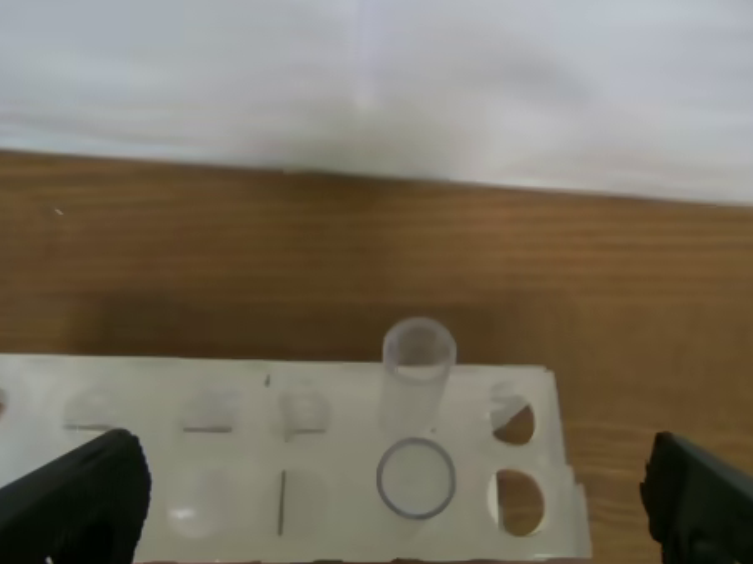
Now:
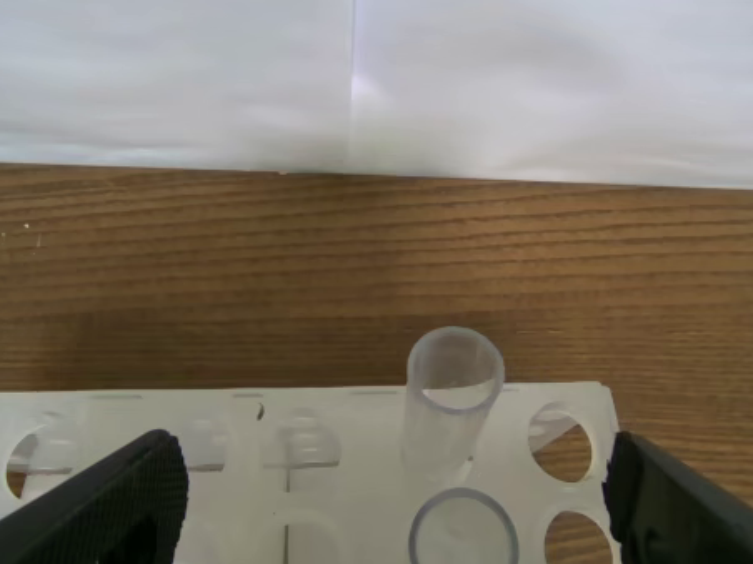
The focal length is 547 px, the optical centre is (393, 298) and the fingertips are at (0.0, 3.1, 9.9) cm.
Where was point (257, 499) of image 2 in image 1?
[261, 449]
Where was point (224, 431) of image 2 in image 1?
[235, 395]
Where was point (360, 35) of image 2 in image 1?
[366, 56]
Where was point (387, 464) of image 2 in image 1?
[369, 428]
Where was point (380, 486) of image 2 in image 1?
[360, 441]
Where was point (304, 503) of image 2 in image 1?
[299, 454]
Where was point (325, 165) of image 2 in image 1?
[328, 166]
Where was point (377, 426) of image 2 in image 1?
[361, 395]
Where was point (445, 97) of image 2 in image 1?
[438, 111]
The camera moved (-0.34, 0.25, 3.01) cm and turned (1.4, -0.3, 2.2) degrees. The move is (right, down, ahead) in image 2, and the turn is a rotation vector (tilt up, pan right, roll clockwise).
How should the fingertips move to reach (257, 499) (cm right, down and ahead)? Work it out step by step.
In image 1: (261, 449)
Lens distortion: small
With the camera's turn undone = (261, 449) rotated by (-1.4, 0.3, -2.2) degrees = (269, 468)
Shift in y = 468 - 499 = -31 px
Pixels from centre = 468 - 298 = 170 px
Depth = (focal length * move down - pixels from centre * move ahead) / shift = (547 * 0.25 - 170 * 3.01) / (-31) = (136.75 - 511.7) / (-31) = -374.95 / (-31) = 12.1 cm
Right of the camera = (x - centre x) * depth / focal length = (257 - 393) * 12.1 / 547 = -3.0 cm
Down from the camera = (y - centre y) * depth / focal length = (499 - 298) * 12.1 / 547 = 4.4 cm
From the fingertips = (right, down, depth) - fingertips = (-3.0, 4.4, 12.1) - (0.0, 3.1, 9.9) = (-3.0, 1.3, 2.2) cm
Between the fingers? no
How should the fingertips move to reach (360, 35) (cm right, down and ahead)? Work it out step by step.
In image 1: (366, 56)
Lens distortion: small
With the camera's turn undone = (366, 56) rotated by (-1.4, 0.3, -2.2) degrees = (360, 73)
Shift in y = 73 - 35 = 38 px
Pixels from centre = 73 - 298 = -225 px
Depth = (focal length * move down - pixels from centre * move ahead) / shift = (547 * 0.25 - (-225) * 3.01) / 38 = (136.75 - (-677.25)) / 38 = 814 / 38 = 21.4 cm
Right of the camera = (x - centre x) * depth / focal length = (360 - 393) * 21.4 / 547 = -1.3 cm
Down from the camera = (y - centre y) * depth / focal length = (35 - 298) * 21.4 / 547 = -10.3 cm
From the fingertips = (right, down, depth) - fingertips = (-1.3, -10.3, 21.4) - (0.0, 3.1, 9.9) = (-1.3, -13.4, 11.5) cm
Between the fingers? no
